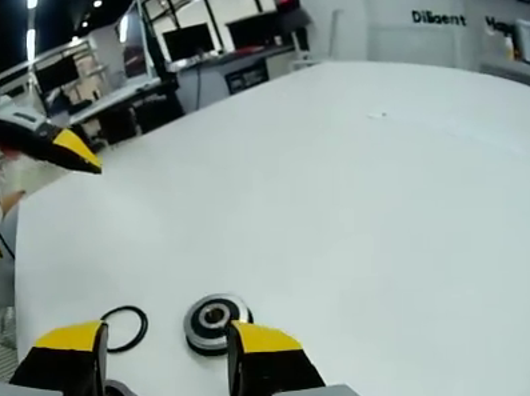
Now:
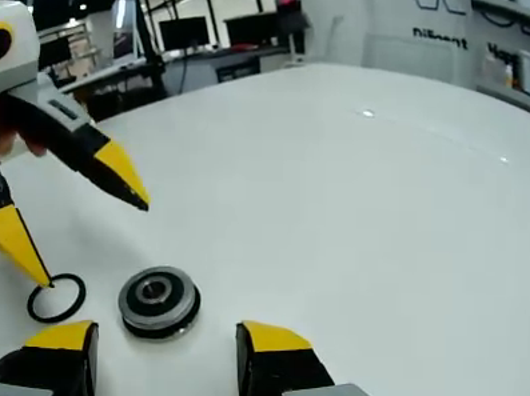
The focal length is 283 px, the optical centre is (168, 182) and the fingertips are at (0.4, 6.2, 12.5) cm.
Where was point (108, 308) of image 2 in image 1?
[173, 333]
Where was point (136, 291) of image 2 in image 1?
[199, 317]
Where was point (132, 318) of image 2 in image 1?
[198, 340]
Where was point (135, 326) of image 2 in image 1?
[202, 347]
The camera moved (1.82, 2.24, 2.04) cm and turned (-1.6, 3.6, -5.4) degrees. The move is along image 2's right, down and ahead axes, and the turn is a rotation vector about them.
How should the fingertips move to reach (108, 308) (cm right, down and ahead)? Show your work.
Match in image 1: (173, 333)
Lens distortion: too large to triangulate
Depth by eye ≈ 16.1 cm
Right of the camera ≈ -3.7 cm
Down from the camera ≈ 7.8 cm
Offset = (right, down, depth) - fingertips = (-3.7, 7.8, 16.1) - (0.4, 6.2, 12.5) = (-4.1, 1.6, 3.6) cm
Would closing now pinch that exact spot? no
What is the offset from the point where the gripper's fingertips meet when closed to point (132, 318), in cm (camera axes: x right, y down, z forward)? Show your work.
Match in image 1: (198, 340)
Lens distortion: too large to triangulate
Depth by eye ≈ 13.2 cm
Right of the camera ≈ -1.8 cm
Down from the camera ≈ 6.9 cm
Offset = (right, down, depth) - fingertips = (-1.8, 6.9, 13.2) - (0.4, 6.2, 12.5) = (-2.2, 0.7, 0.7) cm
Would closing now pinch that exact spot? maybe
